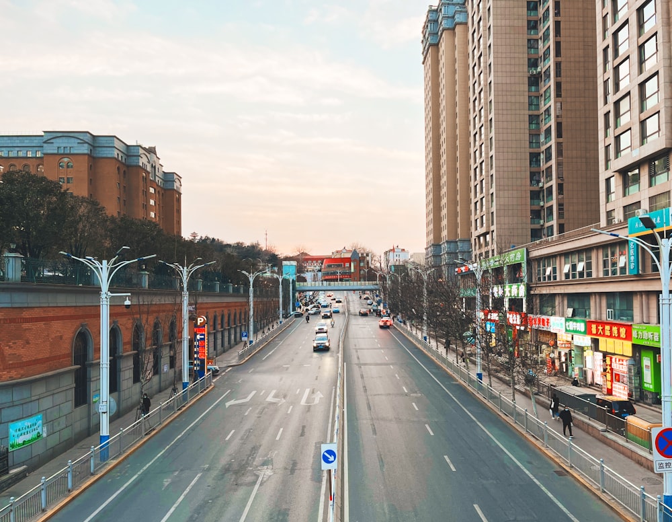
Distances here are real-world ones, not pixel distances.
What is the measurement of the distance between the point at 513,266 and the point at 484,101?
25.2 metres

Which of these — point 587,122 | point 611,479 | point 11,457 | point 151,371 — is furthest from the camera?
point 587,122

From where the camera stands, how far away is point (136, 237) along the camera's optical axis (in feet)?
150

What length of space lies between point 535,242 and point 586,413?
80.3 ft

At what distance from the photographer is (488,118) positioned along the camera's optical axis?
221ft

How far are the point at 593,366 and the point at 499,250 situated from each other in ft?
73.4

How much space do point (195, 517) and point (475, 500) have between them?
809 cm

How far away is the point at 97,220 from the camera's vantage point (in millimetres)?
40156

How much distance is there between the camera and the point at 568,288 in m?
41.0

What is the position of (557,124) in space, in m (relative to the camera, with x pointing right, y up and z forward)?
(23.80, 14.63, 61.47)

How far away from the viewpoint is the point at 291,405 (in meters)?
31.8

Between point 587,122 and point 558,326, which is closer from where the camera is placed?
point 558,326

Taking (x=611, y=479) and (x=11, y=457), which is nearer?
(x=611, y=479)

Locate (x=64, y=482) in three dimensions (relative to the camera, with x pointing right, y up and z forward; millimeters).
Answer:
(-8430, -6867, 17734)

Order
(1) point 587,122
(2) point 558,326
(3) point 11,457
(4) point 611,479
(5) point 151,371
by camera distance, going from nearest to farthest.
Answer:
(4) point 611,479 → (3) point 11,457 → (5) point 151,371 → (2) point 558,326 → (1) point 587,122

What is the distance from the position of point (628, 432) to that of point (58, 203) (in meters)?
30.0

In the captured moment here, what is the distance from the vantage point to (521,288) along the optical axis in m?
48.1

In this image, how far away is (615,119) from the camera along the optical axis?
3669 centimetres

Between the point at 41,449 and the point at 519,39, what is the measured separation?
62783 millimetres

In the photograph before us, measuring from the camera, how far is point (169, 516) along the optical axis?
15992mm

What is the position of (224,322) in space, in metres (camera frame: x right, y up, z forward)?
(-11.71, -6.43, 59.84)

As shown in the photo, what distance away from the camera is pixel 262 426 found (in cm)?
2692
